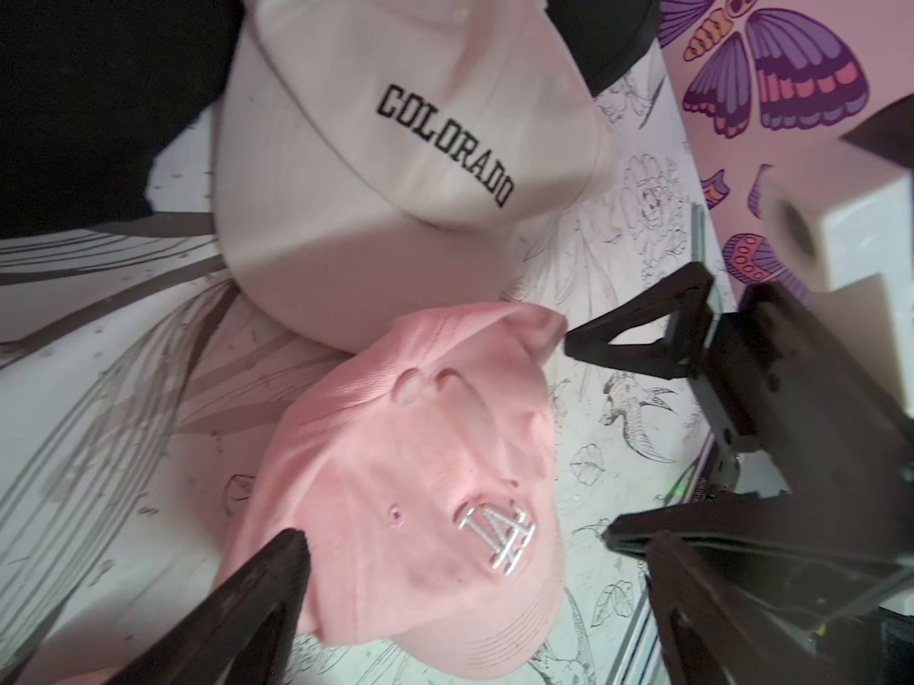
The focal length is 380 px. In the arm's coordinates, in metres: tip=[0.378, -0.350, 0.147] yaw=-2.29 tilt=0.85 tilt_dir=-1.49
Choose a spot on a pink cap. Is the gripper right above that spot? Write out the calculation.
Pink cap: at (409, 467)
Where the gripper would land: (358, 483)
Error right in the image ≈ 0.027 m
Error up in the image ≈ 0.001 m
Image right, in the arm's axes = (cos(yaw), sin(yaw)) = (cos(-2.29), sin(-2.29)) = (-0.659, -0.752)
Image up, in the arm's axes = (-sin(yaw), cos(yaw)) = (0.752, -0.659)
Move = error right × image right + error up × image up = 0.027 × (-0.659, -0.752) + 0.001 × (0.752, -0.659) = (-0.017, -0.021) m
Target = tip + move = (0.378, -0.350) + (-0.017, -0.021) = (0.361, -0.371) m
Length of the move = √((-0.017)² + (-0.021)²) = 0.027 m
Lined up (within 0.02 m)? 0.027 ≥ 0.02, so no
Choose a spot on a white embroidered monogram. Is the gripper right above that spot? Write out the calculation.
White embroidered monogram: at (508, 538)
Where the gripper would land: (358, 483)
Error right in the image ≈ 0.079 m
Error up in the image ≈ -0.039 m
Image right, in the arm's axes = (cos(yaw), sin(yaw)) = (cos(-2.29), sin(-2.29)) = (-0.659, -0.752)
Image up, in the arm's axes = (-sin(yaw), cos(yaw)) = (0.752, -0.659)
Move = error right × image right + error up × image up = 0.079 × (-0.659, -0.752) + (-0.039) × (0.752, -0.659) = (-0.081, -0.034) m
Target = tip + move = (0.378, -0.350) + (-0.081, -0.034) = (0.297, -0.384) m
Length of the move = √((-0.081)² + (-0.034)²) = 0.088 m
Lined up (within 0.02 m)? 0.088 ≥ 0.02, so no
